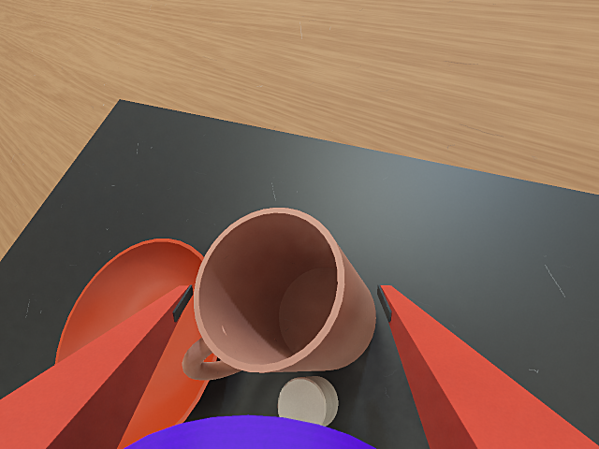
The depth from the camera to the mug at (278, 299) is 0.240 m.
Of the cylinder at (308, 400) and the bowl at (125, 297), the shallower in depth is the cylinder.
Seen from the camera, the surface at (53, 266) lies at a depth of 0.363 m.
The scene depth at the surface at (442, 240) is 0.225 m.
